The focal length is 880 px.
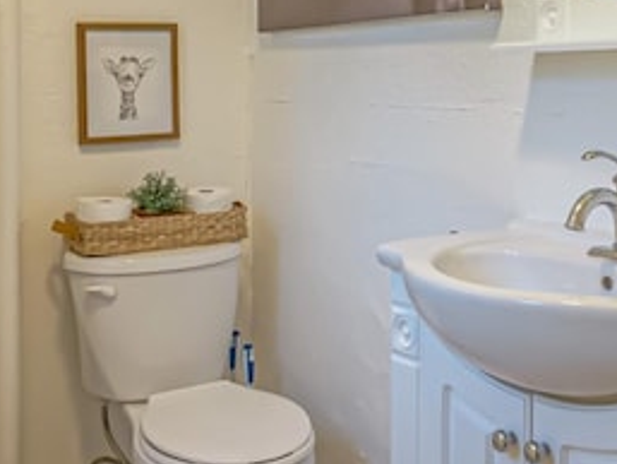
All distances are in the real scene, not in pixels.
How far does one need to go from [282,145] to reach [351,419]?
717 millimetres

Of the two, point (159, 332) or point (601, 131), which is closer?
point (601, 131)

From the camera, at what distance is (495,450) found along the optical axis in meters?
1.35

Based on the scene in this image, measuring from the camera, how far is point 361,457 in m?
2.19

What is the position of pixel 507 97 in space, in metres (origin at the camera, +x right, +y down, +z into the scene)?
(0.39, -0.27, 1.72)

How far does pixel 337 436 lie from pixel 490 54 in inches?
40.9

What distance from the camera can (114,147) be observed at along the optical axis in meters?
2.29

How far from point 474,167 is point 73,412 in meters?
1.24

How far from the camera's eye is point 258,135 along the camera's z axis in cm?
245

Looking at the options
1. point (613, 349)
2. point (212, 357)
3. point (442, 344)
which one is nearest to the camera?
point (613, 349)

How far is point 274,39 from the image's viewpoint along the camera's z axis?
2347 mm

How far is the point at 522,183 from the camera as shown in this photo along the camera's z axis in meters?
1.70

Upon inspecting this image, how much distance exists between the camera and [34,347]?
2.27 m

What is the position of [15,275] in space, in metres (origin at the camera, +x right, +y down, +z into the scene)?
(-0.69, 0.10, 2.08)

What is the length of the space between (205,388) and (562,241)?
94cm

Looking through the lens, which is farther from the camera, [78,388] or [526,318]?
[78,388]

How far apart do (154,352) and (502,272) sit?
0.93 m

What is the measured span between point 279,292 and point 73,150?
2.20 feet

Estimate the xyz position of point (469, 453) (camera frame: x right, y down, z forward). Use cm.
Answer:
(24, 33, 140)

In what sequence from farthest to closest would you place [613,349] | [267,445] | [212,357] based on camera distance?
1. [212,357]
2. [267,445]
3. [613,349]

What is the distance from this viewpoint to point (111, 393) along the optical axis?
7.00 ft

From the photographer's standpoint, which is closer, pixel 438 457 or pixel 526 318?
pixel 526 318

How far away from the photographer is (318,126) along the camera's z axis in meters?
2.22
